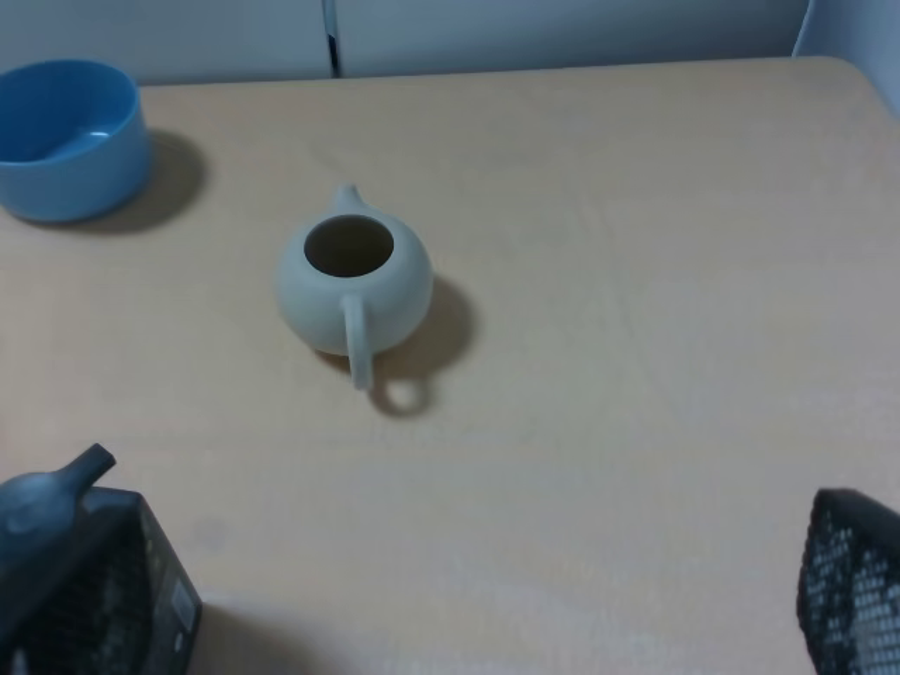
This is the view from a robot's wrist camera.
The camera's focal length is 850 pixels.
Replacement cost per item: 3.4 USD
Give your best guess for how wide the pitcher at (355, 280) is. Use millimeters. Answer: approximately 80 mm
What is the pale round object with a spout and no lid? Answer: a small teapot
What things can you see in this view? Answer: A pale round teapot without a lid, a blue bowl, a wooden tabletop, and dark gripper parts at the lower edges.
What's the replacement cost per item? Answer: 3.4 USD
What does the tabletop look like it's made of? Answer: light wood or wood laminate
